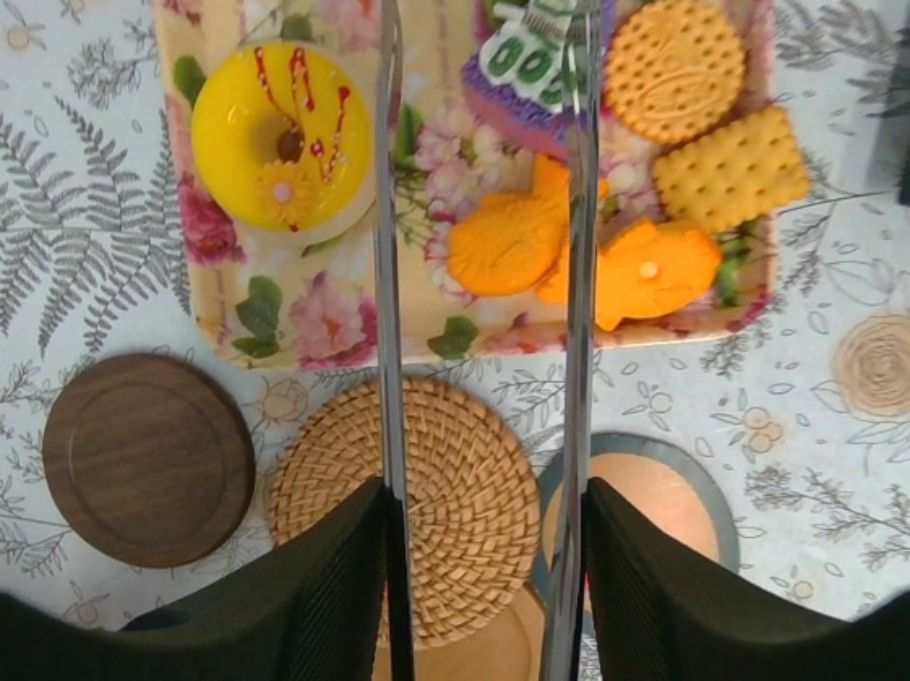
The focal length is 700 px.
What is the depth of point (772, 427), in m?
0.266
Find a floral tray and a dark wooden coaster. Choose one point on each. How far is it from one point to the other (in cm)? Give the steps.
Floral tray: at (283, 307), depth ≈ 27.1 cm
Dark wooden coaster: at (145, 438), depth ≈ 28.0 cm
Offset across the image ≈ 7.8 cm
Depth offset = 28.0 - 27.1 = 0.9 cm
Distance = sqrt(offset across the image^2 + depth offset^2) = sqrt(7.8^2 + 0.9^2) = 7.9 cm
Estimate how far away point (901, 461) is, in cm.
26.4
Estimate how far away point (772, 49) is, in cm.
23.2
